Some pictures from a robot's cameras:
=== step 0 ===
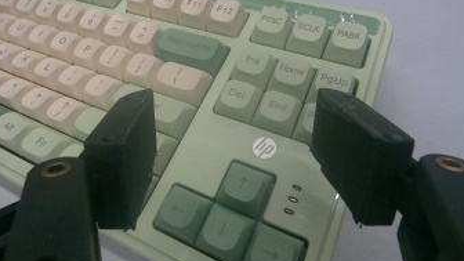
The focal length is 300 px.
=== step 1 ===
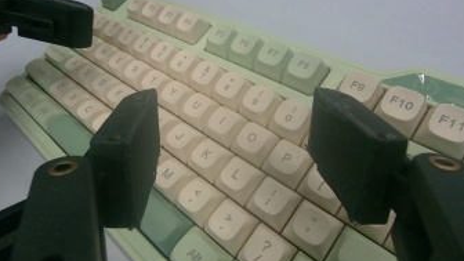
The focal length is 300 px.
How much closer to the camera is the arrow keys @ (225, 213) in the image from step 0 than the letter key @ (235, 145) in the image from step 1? 0.035 metres.
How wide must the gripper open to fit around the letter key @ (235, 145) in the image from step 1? 0.018 metres.
